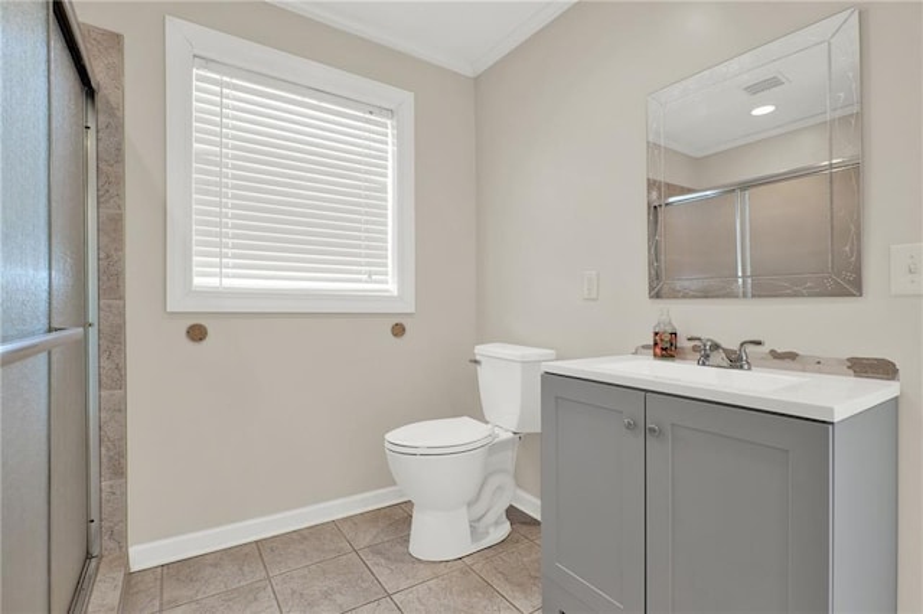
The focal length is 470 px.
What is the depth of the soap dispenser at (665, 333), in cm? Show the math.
Endpoints: (665, 308), (665, 358)
Actual span ≈ 17.8 cm
Apparent span = 358 - 308 = 50 px
Distance from the camera = focal length * actual span / apparent span = 470 * 17.8 / 50 = 167.3 cm
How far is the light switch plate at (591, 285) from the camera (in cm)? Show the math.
Endpoints: (591, 270), (590, 300)
Actual span ≈ 12.9 cm
Apparent span = sqrt((591 - 590)^2 + (300 - 270)^2) = 30 px
Distance from the camera = focal length * actual span / apparent span = 470 * 12.9 / 30 = 202.1 cm
